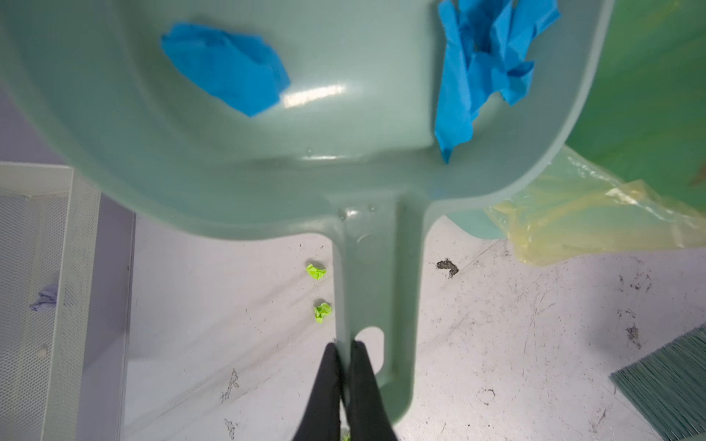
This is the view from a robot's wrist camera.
Compared with pixel (498, 40), is pixel (273, 269) closer to the camera? Reply YES or NO.
NO.
How do the pale green dustpan @ (344, 153) and pixel (552, 227) compare, which is closer to the camera?
pale green dustpan @ (344, 153)
closer to camera: pixel (548, 386) or pixel (471, 107)?
pixel (471, 107)
is the camera less than 500 mm away from pixel (526, 398)
Reply YES or NO.
YES.
What depth does the camera see pixel (328, 89) at? (Unit: millimeters) Digits only.
80
